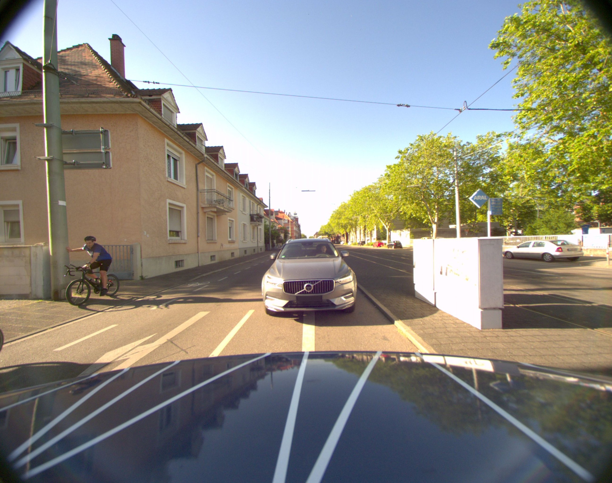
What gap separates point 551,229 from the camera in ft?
70.4

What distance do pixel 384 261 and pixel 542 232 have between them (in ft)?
67.2

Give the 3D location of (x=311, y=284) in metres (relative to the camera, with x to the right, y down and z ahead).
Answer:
(0.08, 0.71, 3.83)

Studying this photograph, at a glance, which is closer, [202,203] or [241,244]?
[202,203]

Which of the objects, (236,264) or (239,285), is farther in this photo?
(236,264)

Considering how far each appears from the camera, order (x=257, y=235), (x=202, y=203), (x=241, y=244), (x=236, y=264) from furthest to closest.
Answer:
(x=257, y=235) → (x=241, y=244) → (x=236, y=264) → (x=202, y=203)

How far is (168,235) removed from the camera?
1122 cm

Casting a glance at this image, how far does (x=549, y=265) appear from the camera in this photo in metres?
12.5

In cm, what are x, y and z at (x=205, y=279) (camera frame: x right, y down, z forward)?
(-505, 176, 1068)

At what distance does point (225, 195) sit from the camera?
1876 centimetres

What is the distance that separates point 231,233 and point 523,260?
78.8 feet

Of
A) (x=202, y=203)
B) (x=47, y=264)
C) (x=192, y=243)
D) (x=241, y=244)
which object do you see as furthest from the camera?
(x=241, y=244)

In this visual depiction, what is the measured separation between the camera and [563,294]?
564 centimetres

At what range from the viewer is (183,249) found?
40.8 ft

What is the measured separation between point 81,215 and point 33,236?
2309 mm

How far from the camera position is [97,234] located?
9238 millimetres

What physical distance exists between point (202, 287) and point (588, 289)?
12.3 m

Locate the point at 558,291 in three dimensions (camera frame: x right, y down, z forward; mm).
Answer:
(6936, 1311, 5938)

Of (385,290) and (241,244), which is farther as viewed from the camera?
(241,244)

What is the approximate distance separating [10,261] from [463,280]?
10.8 meters

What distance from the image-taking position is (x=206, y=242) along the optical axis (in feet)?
49.9

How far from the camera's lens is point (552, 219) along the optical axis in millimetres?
20636

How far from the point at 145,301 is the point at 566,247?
22.0 metres
